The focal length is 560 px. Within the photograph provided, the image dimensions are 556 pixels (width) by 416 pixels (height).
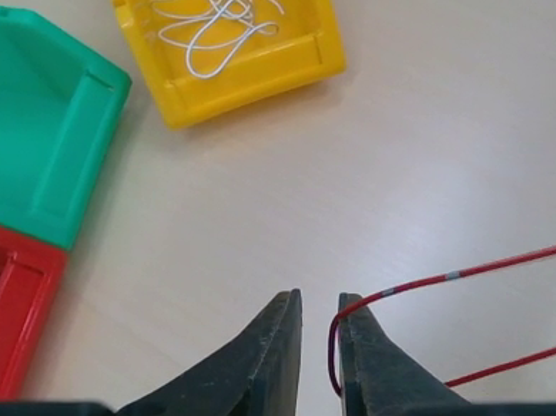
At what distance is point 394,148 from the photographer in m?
0.36

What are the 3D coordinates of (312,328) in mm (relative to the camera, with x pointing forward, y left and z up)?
(319, -20, -70)

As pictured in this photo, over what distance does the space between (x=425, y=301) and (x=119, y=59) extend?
0.27 m

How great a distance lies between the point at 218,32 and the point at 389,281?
0.21 metres

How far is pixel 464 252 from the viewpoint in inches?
12.74

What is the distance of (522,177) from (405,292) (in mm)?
106

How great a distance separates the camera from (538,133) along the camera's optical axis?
346 mm

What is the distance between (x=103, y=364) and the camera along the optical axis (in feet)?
1.08

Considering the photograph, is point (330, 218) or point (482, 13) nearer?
point (330, 218)

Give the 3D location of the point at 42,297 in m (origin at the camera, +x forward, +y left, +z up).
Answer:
(0.317, 0.128, -0.049)

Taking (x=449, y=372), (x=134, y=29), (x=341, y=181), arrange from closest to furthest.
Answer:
(x=449, y=372) < (x=134, y=29) < (x=341, y=181)

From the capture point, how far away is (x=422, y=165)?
349 mm

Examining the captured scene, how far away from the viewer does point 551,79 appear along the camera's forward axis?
0.36m

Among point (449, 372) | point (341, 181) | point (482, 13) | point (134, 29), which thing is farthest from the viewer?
point (482, 13)

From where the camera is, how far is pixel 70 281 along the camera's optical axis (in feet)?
1.16

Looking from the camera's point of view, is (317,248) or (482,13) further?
(482,13)

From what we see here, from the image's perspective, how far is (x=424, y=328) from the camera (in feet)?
1.02

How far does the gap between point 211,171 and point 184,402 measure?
0.974 feet

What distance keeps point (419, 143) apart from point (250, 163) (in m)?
0.11

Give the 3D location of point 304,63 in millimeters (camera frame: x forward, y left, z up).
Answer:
(348, -17, 88)

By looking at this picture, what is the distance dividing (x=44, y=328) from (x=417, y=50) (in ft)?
0.98

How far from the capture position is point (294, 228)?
345 mm

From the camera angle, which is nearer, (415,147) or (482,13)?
(415,147)
